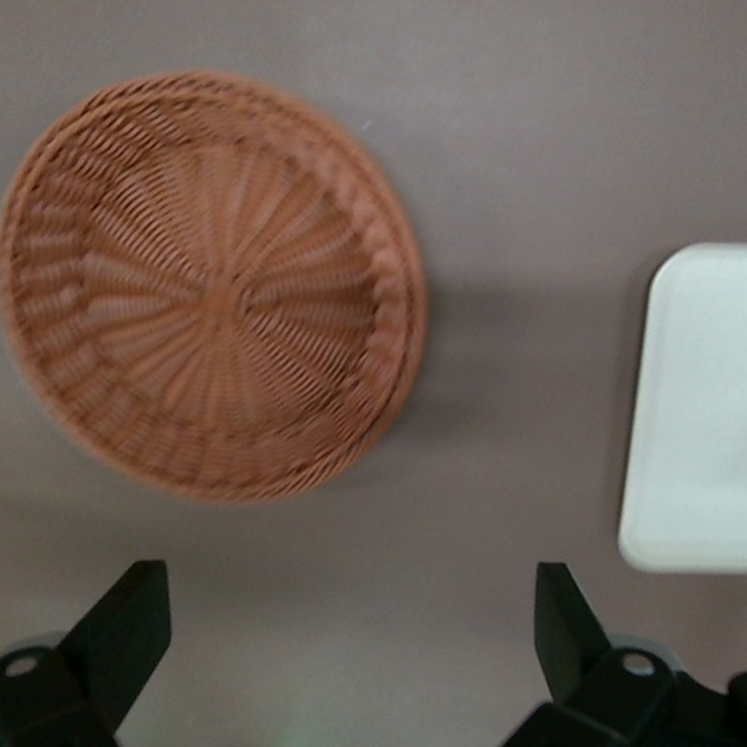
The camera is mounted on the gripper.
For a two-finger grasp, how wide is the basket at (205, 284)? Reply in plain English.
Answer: The basket at (205, 284): about 289 mm.
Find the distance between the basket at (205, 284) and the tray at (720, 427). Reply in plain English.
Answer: It comes to 410 mm.
